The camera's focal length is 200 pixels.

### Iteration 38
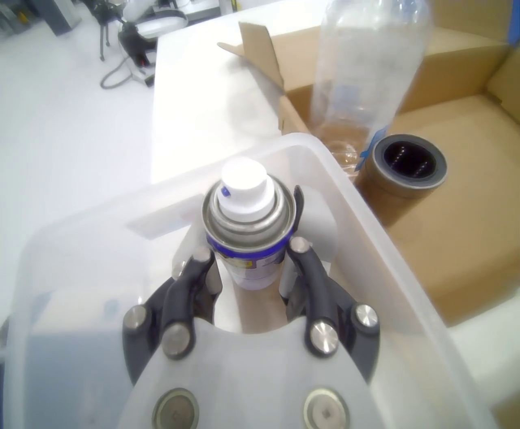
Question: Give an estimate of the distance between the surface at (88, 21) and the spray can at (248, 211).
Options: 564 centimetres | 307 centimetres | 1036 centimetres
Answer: 564 centimetres

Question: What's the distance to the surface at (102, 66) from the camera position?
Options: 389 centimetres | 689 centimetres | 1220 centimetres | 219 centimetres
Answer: 219 centimetres

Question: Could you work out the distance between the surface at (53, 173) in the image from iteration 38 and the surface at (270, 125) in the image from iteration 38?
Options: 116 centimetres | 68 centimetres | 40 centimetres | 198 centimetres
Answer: 198 centimetres


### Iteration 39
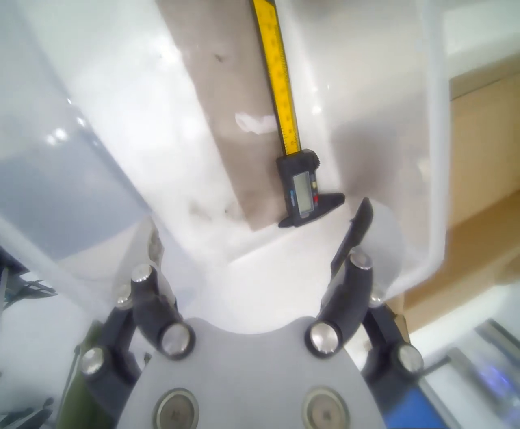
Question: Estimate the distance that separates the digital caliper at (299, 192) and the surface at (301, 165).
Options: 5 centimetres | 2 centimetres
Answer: 2 centimetres

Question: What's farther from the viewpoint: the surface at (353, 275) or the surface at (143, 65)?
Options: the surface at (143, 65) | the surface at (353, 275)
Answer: the surface at (143, 65)

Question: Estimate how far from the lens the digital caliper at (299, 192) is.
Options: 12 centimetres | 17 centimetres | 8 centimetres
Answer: 17 centimetres


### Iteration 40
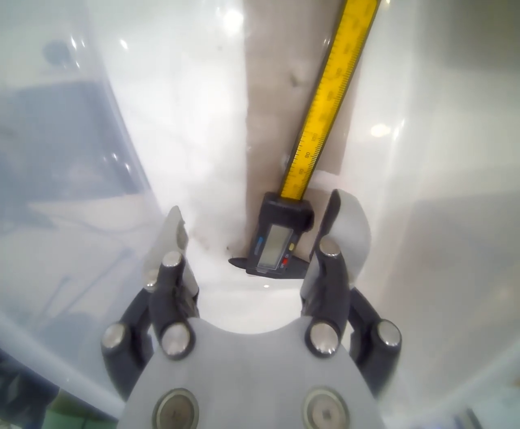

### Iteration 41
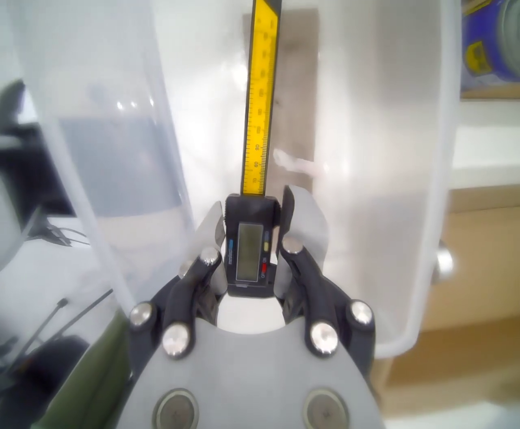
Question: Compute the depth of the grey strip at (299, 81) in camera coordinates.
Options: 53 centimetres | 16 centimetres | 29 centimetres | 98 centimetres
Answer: 16 centimetres

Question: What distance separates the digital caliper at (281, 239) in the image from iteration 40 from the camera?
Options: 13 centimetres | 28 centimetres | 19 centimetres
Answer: 13 centimetres

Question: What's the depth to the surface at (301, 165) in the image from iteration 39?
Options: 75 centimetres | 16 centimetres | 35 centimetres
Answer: 16 centimetres

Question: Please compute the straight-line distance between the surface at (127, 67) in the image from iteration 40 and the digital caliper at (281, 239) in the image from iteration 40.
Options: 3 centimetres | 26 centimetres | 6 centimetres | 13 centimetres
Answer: 13 centimetres

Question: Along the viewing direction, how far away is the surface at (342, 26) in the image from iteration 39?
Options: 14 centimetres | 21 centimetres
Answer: 14 centimetres

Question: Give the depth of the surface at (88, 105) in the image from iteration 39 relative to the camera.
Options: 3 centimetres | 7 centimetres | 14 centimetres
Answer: 14 centimetres

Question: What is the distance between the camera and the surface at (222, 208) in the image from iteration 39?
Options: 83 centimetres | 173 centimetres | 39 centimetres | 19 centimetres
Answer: 19 centimetres

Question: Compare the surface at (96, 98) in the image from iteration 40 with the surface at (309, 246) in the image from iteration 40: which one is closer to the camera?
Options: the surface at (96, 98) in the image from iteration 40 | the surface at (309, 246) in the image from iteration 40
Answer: the surface at (96, 98) in the image from iteration 40

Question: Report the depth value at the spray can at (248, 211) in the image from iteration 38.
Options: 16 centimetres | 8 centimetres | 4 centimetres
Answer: 8 centimetres

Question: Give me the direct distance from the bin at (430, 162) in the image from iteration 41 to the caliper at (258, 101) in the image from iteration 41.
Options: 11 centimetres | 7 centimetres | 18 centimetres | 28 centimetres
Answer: 18 centimetres

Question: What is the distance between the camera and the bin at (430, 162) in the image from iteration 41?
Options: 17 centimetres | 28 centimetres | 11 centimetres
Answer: 17 centimetres

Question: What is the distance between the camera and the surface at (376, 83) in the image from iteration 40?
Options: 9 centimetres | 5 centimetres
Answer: 9 centimetres

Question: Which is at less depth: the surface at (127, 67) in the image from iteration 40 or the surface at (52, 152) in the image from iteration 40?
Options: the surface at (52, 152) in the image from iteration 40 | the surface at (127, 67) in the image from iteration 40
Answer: the surface at (127, 67) in the image from iteration 40

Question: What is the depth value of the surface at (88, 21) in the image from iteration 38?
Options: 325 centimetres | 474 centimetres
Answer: 325 centimetres

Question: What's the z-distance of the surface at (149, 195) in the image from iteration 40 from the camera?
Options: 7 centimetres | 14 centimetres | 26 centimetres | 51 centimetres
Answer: 14 centimetres

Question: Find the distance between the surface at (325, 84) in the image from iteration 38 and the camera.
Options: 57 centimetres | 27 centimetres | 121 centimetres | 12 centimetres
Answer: 12 centimetres

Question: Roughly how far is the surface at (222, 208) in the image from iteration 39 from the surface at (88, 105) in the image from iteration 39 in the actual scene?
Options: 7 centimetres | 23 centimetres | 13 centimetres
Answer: 13 centimetres

